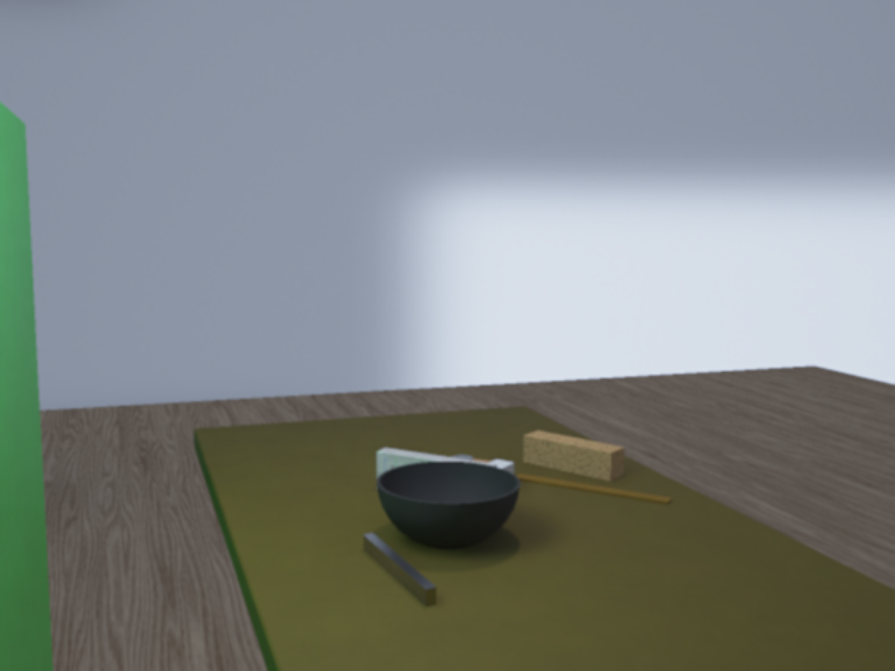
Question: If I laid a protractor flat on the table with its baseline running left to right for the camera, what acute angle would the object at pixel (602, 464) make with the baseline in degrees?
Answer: 39 degrees.

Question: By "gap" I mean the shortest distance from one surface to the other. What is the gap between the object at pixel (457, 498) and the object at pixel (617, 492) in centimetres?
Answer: 15 centimetres.

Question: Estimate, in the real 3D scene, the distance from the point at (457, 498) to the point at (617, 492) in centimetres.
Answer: 20 centimetres.

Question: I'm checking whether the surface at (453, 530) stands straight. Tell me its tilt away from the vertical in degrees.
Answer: 29 degrees.

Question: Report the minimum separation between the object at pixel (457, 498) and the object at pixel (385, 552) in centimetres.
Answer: 2 centimetres.

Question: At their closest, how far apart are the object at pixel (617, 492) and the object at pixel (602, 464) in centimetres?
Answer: 3 centimetres.

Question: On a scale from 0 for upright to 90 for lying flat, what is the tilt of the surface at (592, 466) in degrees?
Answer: 0 degrees.

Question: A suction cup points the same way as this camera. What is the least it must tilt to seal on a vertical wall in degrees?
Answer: 8 degrees.

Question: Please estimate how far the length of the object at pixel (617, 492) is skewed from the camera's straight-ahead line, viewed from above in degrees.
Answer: 62 degrees.

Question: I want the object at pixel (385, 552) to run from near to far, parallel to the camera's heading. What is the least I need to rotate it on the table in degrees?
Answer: 27 degrees.

